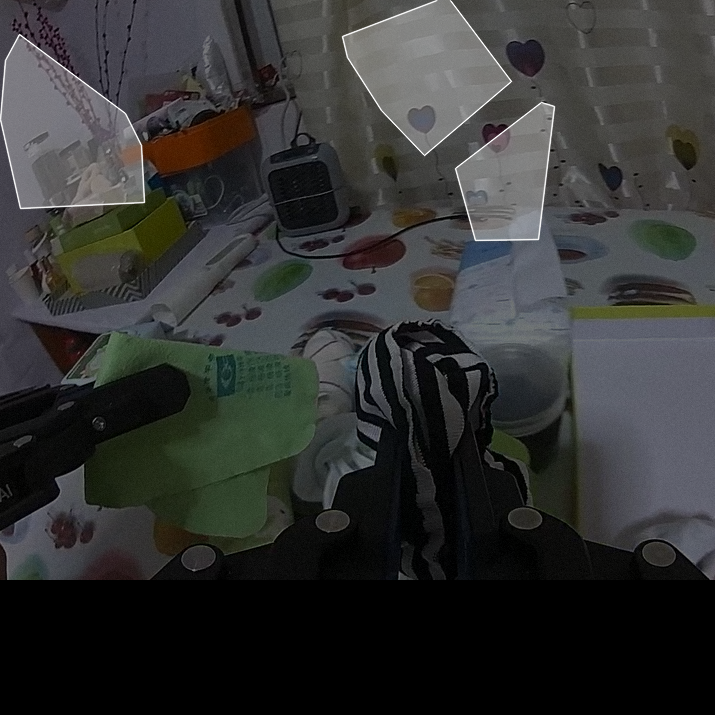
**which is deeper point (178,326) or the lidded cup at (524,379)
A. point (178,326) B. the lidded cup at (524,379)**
A

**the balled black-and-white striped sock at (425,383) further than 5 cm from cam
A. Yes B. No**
A

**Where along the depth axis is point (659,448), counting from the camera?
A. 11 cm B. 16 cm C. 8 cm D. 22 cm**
D

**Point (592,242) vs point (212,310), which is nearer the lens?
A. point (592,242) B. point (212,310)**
A

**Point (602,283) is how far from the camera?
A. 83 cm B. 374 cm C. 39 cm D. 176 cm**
C

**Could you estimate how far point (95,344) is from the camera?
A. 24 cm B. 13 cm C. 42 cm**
C

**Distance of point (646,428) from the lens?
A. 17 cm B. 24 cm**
B

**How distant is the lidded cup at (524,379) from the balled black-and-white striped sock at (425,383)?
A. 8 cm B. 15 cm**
B

